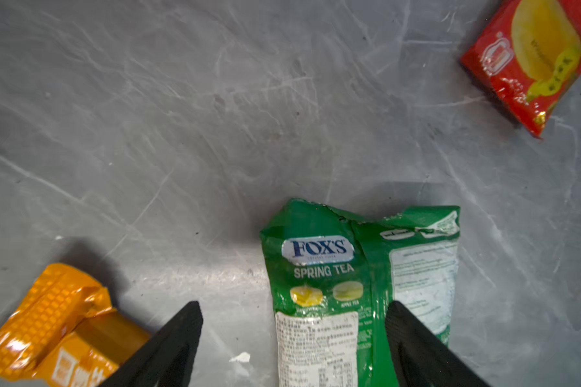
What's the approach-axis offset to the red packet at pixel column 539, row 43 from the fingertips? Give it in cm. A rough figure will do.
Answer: approximately 11 cm
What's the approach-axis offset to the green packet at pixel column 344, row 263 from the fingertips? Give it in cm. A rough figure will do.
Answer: approximately 3 cm
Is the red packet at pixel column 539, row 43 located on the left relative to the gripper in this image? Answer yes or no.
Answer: no
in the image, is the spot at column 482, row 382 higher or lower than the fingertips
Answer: lower
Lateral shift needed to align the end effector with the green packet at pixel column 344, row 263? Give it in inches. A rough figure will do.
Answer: 1 in to the right
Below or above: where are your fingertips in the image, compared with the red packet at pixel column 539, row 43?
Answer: below
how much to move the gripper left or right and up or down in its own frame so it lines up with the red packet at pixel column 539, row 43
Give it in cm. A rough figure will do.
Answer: 16 cm to the right; 10 cm up
